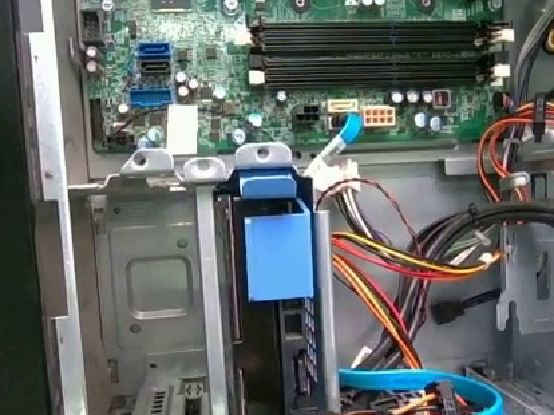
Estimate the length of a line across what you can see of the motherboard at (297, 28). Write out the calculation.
Actual size ~ 23.8 cm
Opposite edges: (80, 28), (503, 28)
Apparent size = 503 - 80 = 423 px
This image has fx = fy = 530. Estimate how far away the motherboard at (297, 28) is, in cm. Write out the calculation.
Distance from the camera = focal length * actual size / apparent size = 530 * 23.8 / 423 = 29.8 cm
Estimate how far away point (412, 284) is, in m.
0.278
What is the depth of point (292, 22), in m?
0.301
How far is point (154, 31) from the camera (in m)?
0.291
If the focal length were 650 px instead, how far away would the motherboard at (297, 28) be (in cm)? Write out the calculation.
Distance from the camera = focal length * actual size / apparent size = 650 * 23.8 / 423 = 36.6 cm
